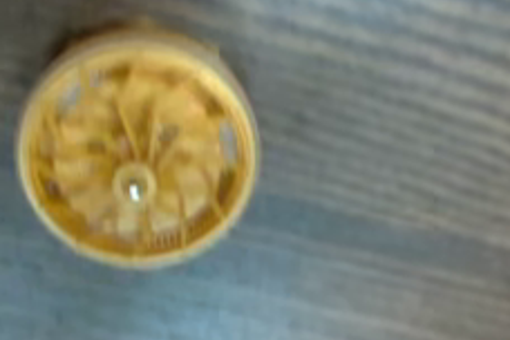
Am I right that the yellow disc located at (139,126) is wider than 3cm? (yes/no)
Answer:
Yes.
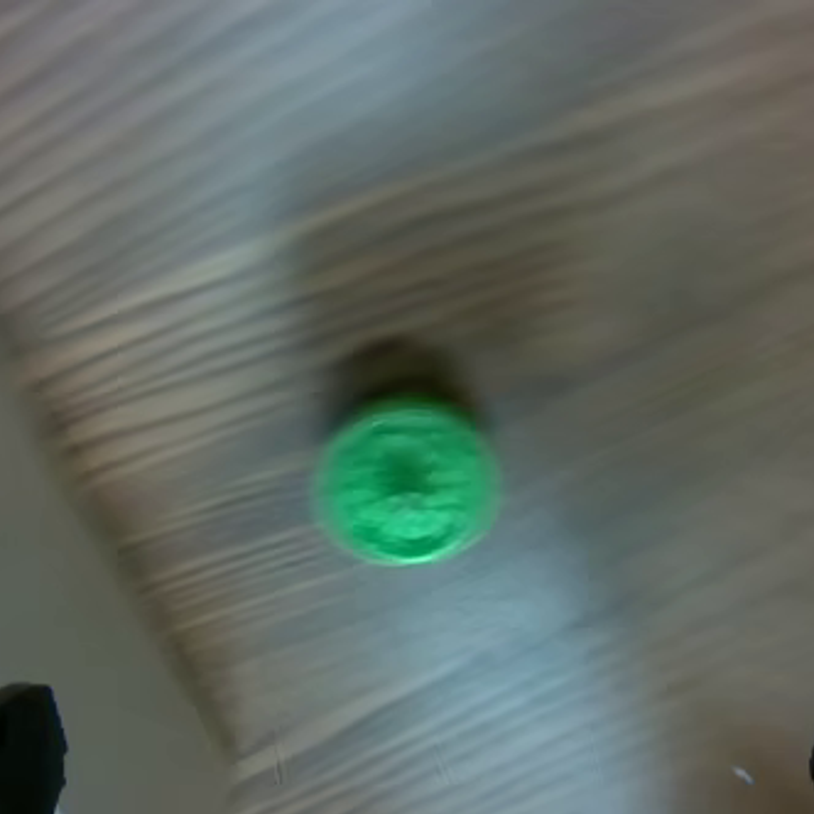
Am I right that the green disc located at (408,474) is wider than 3.7cm? (yes/no)
Answer:
Yes.
